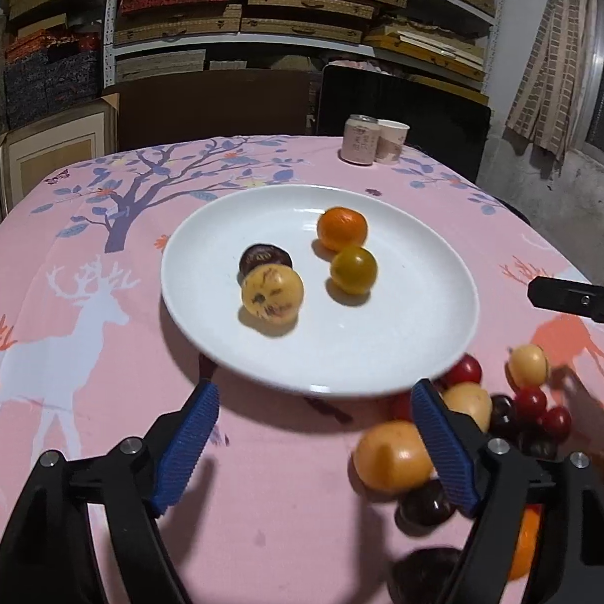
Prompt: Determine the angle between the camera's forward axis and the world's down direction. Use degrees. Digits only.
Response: 46

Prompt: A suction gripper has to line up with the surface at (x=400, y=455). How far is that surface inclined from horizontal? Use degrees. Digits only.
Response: 8

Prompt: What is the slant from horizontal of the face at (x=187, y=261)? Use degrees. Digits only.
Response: 45

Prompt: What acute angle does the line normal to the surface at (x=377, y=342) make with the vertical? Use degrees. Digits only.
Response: 2

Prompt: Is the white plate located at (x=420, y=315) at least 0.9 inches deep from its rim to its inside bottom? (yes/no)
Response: yes

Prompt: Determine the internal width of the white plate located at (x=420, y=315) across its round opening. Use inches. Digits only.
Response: 9.7

